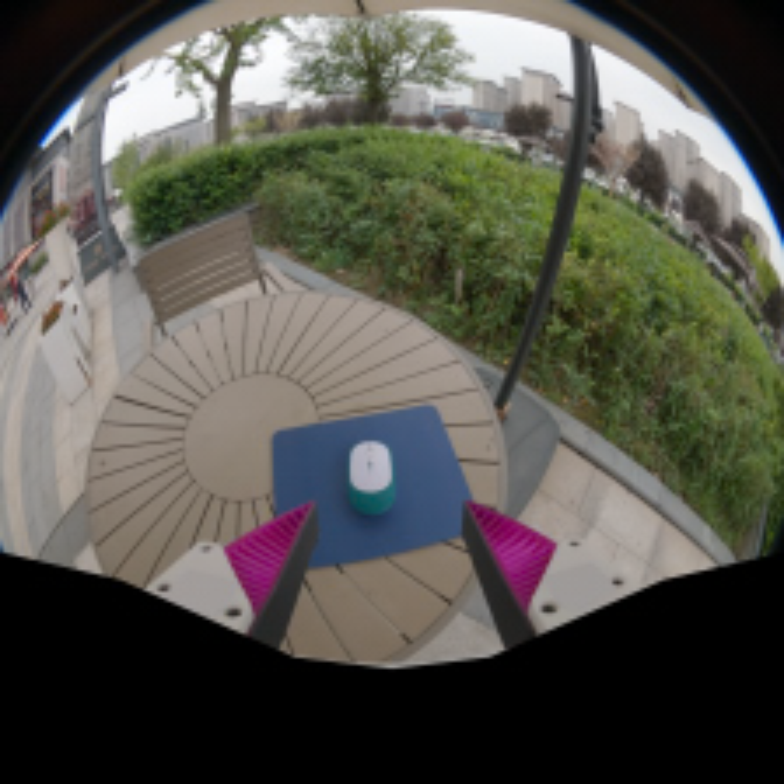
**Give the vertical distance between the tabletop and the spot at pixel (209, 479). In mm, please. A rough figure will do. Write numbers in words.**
Zero millimetres.

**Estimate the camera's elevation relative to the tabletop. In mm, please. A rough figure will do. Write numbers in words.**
Three hundred eighty-five millimetres.

